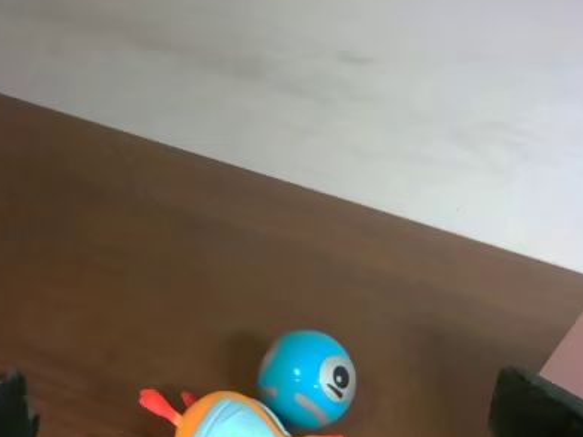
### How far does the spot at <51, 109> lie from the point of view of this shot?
25.5 inches

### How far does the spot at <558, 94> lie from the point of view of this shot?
21.4 inches

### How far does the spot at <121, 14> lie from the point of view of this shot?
22.9 inches

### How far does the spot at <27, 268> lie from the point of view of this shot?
14.3 inches

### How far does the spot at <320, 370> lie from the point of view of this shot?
10.9 inches

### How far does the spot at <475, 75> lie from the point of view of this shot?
21.6 inches

